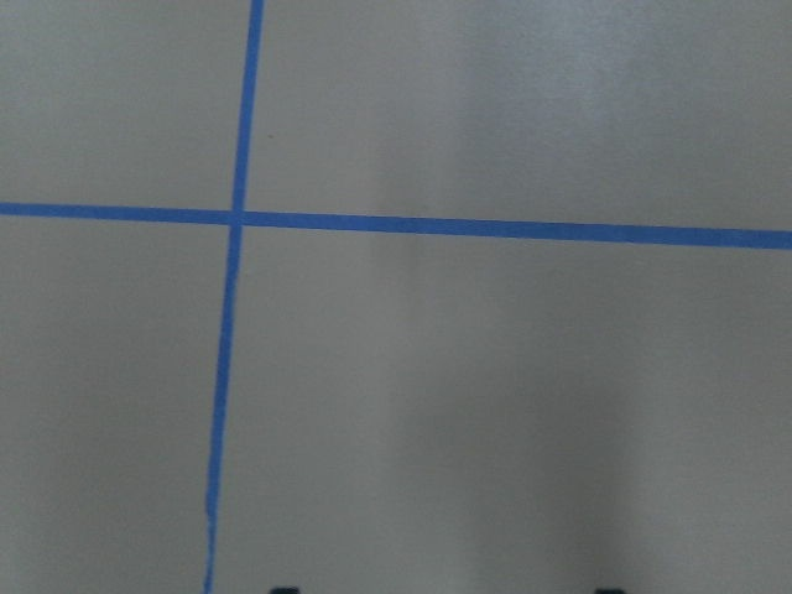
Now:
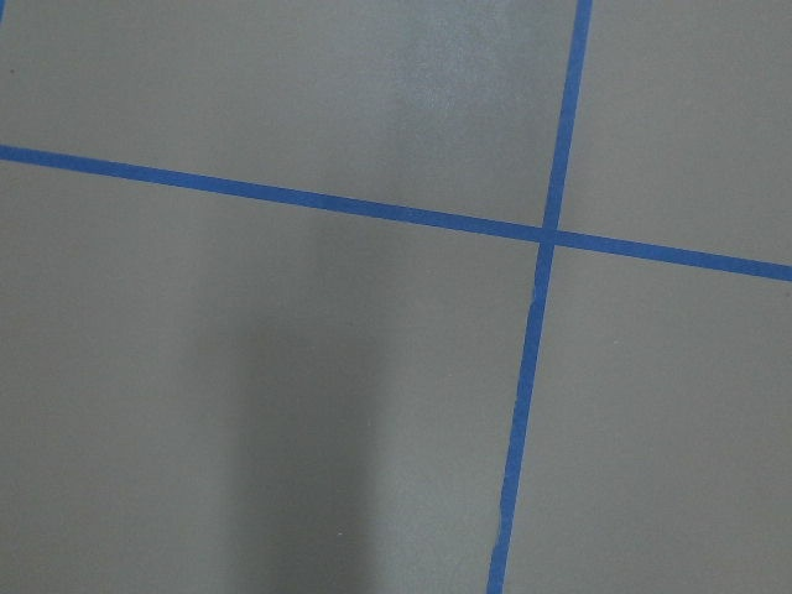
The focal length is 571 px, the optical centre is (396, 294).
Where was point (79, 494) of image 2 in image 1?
[386, 574]
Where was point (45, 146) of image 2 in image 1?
[315, 209]
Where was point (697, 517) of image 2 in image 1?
out of view
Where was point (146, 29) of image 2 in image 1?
[405, 71]
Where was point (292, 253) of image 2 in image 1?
[597, 294]
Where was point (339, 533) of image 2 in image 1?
out of view
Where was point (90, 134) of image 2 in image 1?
[359, 190]
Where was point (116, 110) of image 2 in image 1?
[383, 161]
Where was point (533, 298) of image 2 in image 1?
out of view
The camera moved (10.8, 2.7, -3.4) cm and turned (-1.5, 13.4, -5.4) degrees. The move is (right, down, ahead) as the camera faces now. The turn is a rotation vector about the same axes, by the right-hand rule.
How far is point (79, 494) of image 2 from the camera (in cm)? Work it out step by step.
Same point in image 1: (386, 574)
Lens distortion: small
With the camera's turn undone = (386, 574) rotated by (1.5, -13.4, 5.4) degrees = (224, 557)
Shift in x = 224 - 79 = 145 px
Pixels from centre = 224 - 396 = -172 px
Depth = (focal length · move right - pixels from centre · move ahead) / shift = (571 · 10.8 - (-172) · (-3.4)) / 145 = (6166.8 - 584.8) / 145 = 5582 / 145 = 38.5 cm
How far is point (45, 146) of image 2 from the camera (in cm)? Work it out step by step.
Same point in image 1: (315, 209)
Lens distortion: small
With the camera's turn undone = (315, 209) rotated by (1.5, -13.4, 5.4) degrees = (181, 173)
Shift in x = 181 - 45 = 136 px
Pixels from centre = 181 - 396 = -215 px
Depth = (focal length · move right - pixels from centre · move ahead) / shift = (571 · 10.8 - (-215) · (-3.4)) / 136 = (6166.8 - 731) / 136 = 5435.8 / 136 = 40.0 cm
